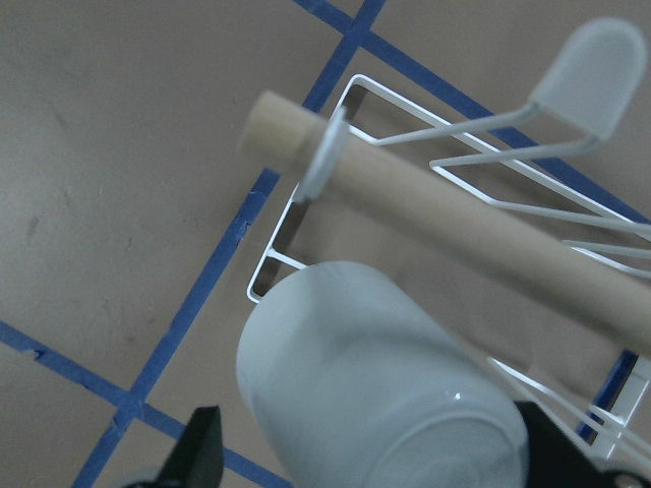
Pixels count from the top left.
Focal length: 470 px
Quick one: depth of the surface at (96, 435), in cm? Just the number.
Answer: 26.2
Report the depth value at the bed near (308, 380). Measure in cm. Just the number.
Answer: no bed in this image
Where in the image do you see the wooden dowel, and how far from the camera (in cm)?
Answer: (458, 224), 8.7cm
